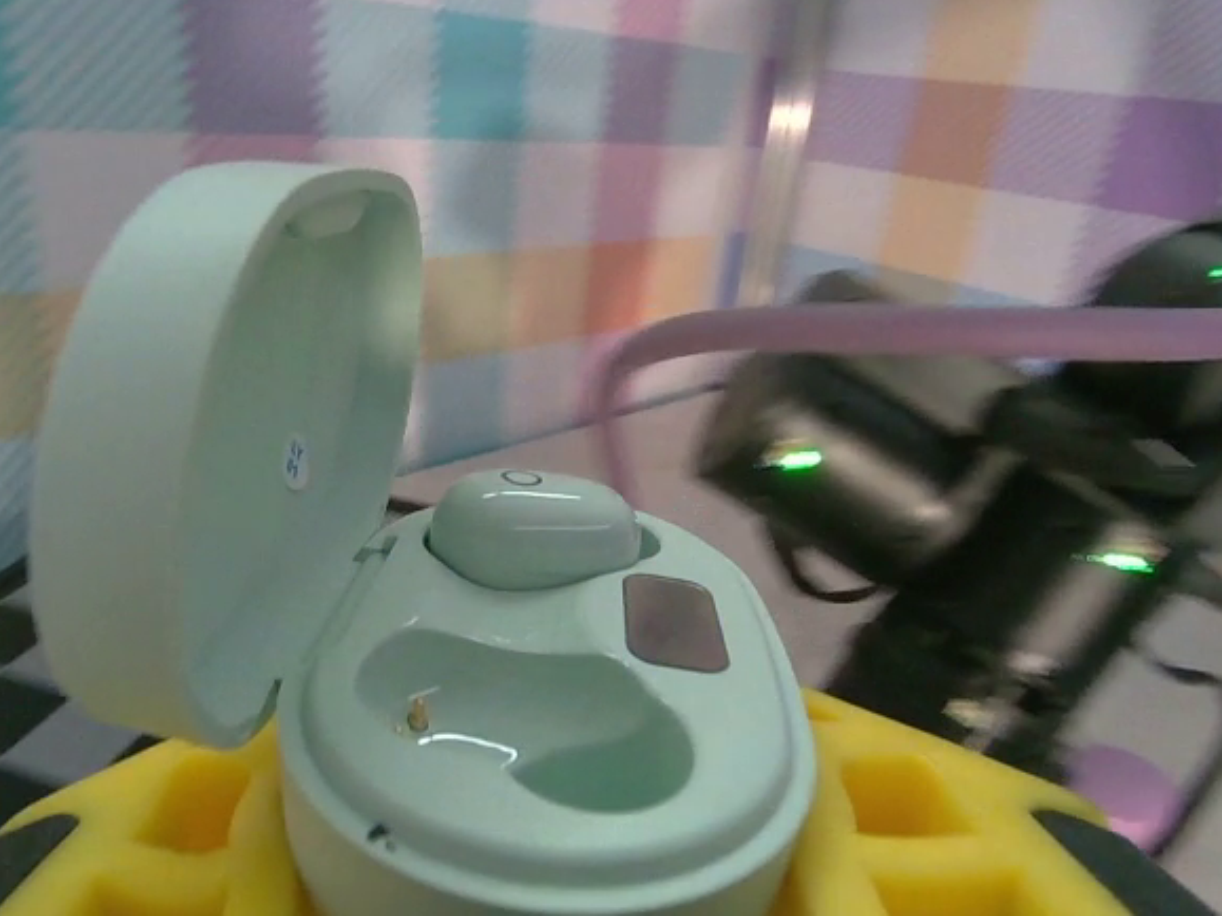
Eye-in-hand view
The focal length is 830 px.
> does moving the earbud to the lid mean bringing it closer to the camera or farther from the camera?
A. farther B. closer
B
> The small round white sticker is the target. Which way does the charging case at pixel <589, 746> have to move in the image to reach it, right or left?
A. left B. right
A
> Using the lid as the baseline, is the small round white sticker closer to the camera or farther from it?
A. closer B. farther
B
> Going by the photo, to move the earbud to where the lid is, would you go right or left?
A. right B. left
B
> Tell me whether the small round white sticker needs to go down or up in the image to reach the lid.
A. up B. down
B
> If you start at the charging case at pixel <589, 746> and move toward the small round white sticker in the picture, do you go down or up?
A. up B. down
A
